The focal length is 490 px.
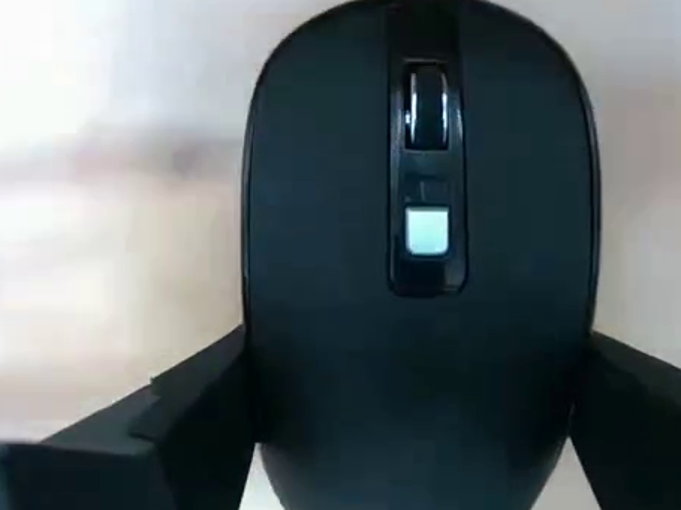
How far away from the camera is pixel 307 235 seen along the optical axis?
8.4cm

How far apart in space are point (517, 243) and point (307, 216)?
0.036m

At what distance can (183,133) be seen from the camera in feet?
0.356

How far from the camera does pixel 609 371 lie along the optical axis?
0.079 m

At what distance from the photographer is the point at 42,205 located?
0.115 meters

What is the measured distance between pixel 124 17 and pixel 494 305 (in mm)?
93

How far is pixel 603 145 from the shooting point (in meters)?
0.105

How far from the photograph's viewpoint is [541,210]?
8.2 centimetres

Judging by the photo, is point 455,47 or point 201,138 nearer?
point 455,47

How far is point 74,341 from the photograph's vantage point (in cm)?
12.6

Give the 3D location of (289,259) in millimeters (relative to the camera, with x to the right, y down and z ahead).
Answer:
(-9, 1, 85)

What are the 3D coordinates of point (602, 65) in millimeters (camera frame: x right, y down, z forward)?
(55, -40, 99)

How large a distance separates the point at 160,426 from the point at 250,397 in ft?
0.097

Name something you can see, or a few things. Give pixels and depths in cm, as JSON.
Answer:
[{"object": "black computer mouse", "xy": [418, 289], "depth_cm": 8.3}]

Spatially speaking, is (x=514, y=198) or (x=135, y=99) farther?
(x=135, y=99)

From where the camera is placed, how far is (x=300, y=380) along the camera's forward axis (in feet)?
0.282

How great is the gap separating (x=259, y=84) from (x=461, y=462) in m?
0.078
